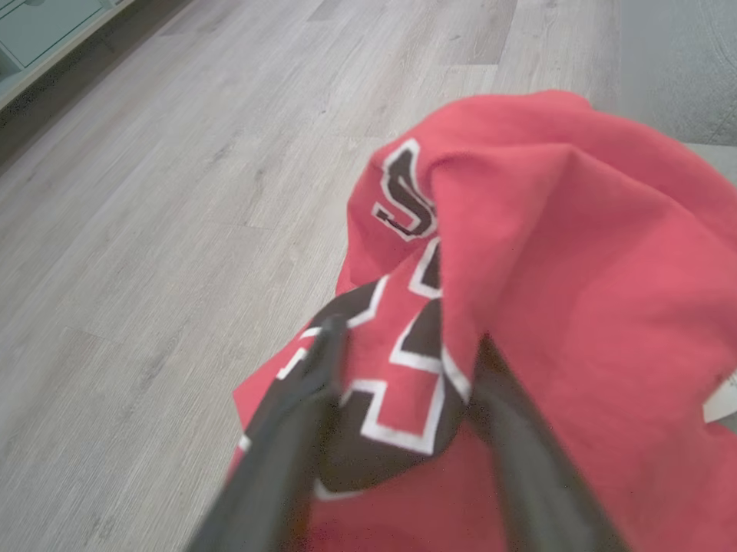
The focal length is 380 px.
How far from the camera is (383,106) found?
0.974m

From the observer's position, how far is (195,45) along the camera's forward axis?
1.509 meters

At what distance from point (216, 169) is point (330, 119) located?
321 millimetres

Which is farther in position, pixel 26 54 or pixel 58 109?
pixel 58 109

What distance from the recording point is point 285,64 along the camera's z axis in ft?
4.046

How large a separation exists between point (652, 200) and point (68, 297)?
3.544 ft

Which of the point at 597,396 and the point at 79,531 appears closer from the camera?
the point at 597,396

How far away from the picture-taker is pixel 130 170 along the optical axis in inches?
43.69

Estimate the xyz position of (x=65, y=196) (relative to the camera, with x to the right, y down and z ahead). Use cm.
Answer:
(-86.5, -22.7, 112.4)

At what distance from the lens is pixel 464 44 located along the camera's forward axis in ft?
3.454

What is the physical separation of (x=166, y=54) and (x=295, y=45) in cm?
60.6

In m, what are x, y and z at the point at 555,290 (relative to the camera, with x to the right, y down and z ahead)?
(0.051, 0.004, 0.098)

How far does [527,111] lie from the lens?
10.3 cm

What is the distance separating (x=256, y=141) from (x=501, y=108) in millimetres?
1028

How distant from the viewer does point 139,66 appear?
5.049 ft

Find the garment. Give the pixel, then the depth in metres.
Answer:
(583, 269), 0.097 metres

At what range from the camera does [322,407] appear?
78 mm

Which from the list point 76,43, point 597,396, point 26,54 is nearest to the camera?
point 597,396
